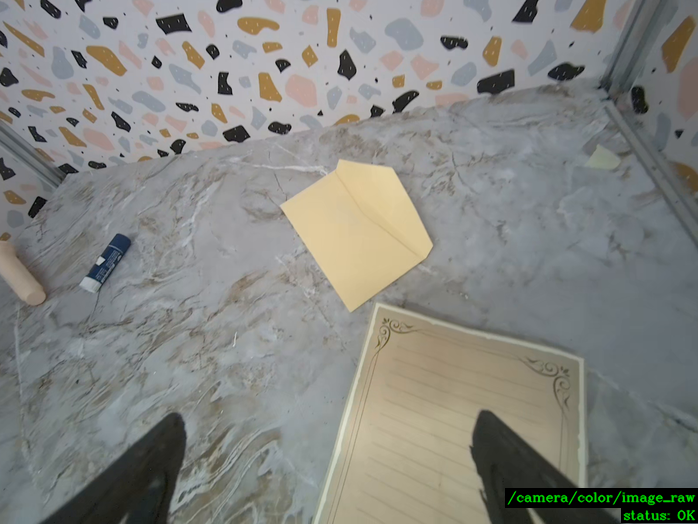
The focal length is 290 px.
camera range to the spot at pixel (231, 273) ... 0.42 m
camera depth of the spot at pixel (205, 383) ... 0.34 m
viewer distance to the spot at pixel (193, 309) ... 0.40 m
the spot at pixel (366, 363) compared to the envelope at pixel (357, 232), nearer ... the spot at pixel (366, 363)
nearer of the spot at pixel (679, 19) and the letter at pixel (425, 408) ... the letter at pixel (425, 408)
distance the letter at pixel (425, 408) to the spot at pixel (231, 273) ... 0.30 m
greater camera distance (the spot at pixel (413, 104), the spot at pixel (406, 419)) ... the spot at pixel (413, 104)
